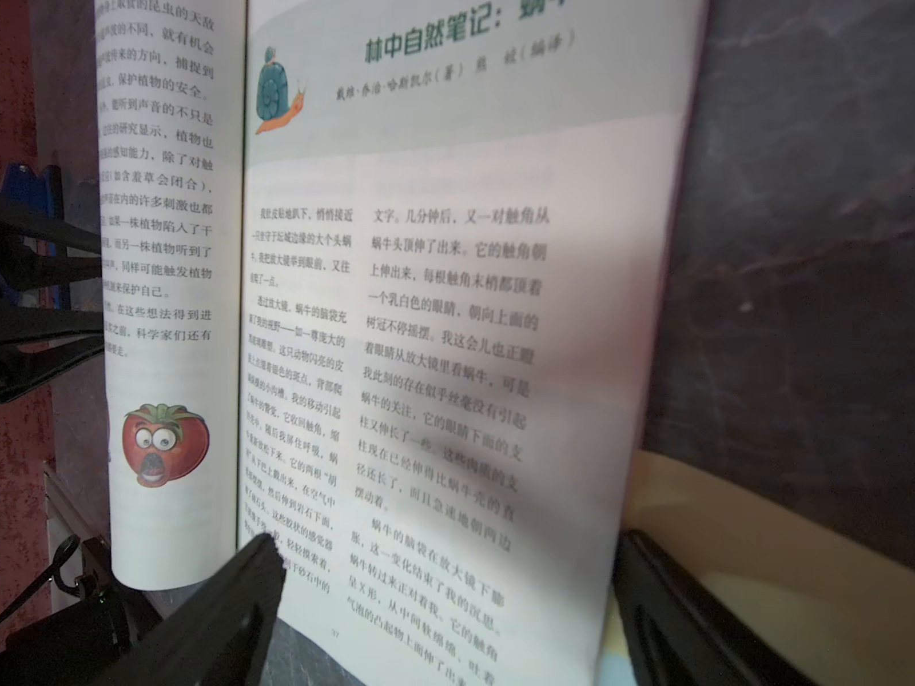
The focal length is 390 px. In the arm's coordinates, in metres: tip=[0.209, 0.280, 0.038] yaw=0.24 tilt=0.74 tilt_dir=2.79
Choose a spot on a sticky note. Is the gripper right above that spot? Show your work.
Sticky note: at (792, 534)
Where the gripper would land: (490, 518)
Error right in the image: about 0.066 m
Error up in the image: about 0.016 m (measured parallel to the ground, though from here the point appears below the landing spot)
Image right, in the arm's axes = (cos(yaw), sin(yaw)) = (cos(0.24), sin(0.24)) = (0.971, 0.238)
Image up, in the arm's axes = (-sin(yaw), cos(yaw)) = (-0.238, 0.971)
Move = error right * image right + error up * image up = 0.066 * (0.971, 0.238) + 0.016 * (-0.238, 0.971) = (0.060, 0.031) m
Goal = tip + move = (0.209, 0.280) + (0.060, 0.031) = (0.269, 0.311) m
Distance to move = sqrt(0.060^2 + 0.031^2) = 0.068 m
Lined up (within 0.02 m)? 0.068 >= 0.02, so no
